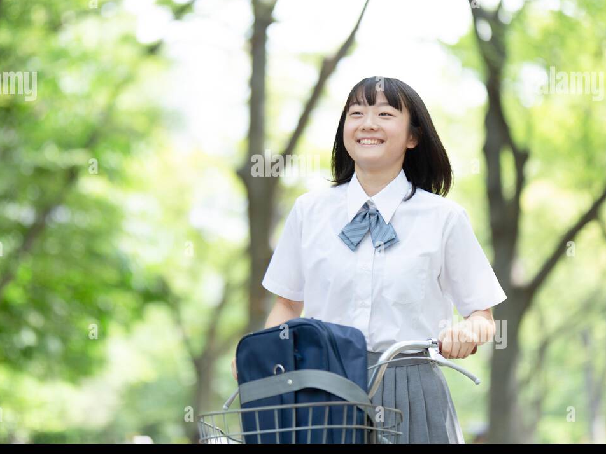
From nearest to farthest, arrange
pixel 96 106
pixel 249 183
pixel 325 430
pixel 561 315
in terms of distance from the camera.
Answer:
pixel 325 430 → pixel 249 183 → pixel 96 106 → pixel 561 315

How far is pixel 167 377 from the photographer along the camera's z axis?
58.0 metres

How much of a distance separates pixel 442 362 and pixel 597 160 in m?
22.3

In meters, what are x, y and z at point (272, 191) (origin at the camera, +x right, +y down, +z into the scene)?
(-0.29, -0.34, 18.90)

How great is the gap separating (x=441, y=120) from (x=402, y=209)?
26451mm

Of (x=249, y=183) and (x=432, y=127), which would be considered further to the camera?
(x=249, y=183)

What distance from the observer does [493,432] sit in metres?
19.1

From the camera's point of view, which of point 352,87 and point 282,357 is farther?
point 352,87

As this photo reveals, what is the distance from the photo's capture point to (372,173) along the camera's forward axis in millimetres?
5938

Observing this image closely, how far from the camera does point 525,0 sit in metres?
20.5

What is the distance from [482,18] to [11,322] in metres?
13.5

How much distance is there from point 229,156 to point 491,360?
1895cm

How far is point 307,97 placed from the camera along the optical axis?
20296 millimetres

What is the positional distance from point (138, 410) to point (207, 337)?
15770 mm

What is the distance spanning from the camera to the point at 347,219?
5.81m

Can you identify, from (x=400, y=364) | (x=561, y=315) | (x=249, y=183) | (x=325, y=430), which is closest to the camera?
(x=325, y=430)

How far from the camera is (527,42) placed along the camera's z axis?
68.7ft

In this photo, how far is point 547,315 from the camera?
46.0 meters

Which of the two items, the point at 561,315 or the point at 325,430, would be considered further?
the point at 561,315

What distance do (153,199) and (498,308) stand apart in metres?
16.5

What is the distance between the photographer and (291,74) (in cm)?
3061

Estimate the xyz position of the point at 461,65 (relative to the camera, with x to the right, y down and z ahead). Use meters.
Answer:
(1.86, -1.89, 23.37)

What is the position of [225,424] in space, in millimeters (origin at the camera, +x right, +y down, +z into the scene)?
(-198, 502, 5081)
